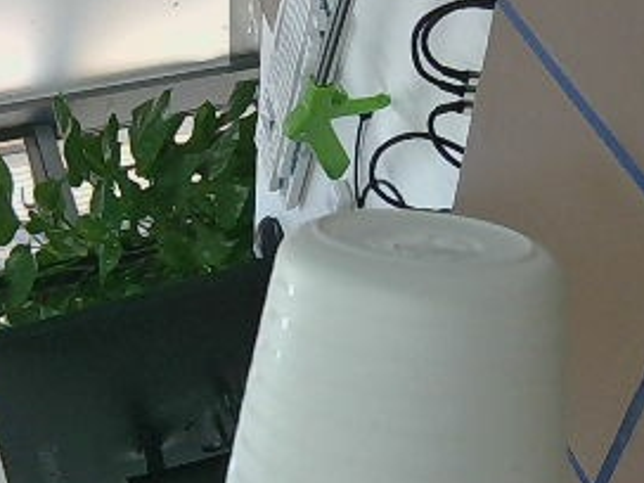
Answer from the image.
Query: Please tell me whether the point at (557, 358) or the point at (235, 316) is farther from the camera.
Result: The point at (235, 316) is the more distant one.
Query: Based on this photo, what's the distance between the point at (382, 446) and the point at (462, 396)?
Result: Roughly 21 mm in a straight line.
Query: What's the camera's distance to the point at (462, 396)?
Result: Approximately 245 mm.
Query: Nearer to camera: the point at (31, 424), or the point at (382, 446)?
Result: The closer one is the point at (382, 446).
Query: Distance from the point at (417, 98) to the point at (235, 316)?
Result: Roughly 287 mm.
Query: Can you tell how far the point at (22, 443) is from the camera?
Result: I'd estimate 1157 mm.
Query: If I'm looking through this camera, how far away is the point at (417, 98)?
Result: Somewhere near 1049 mm.
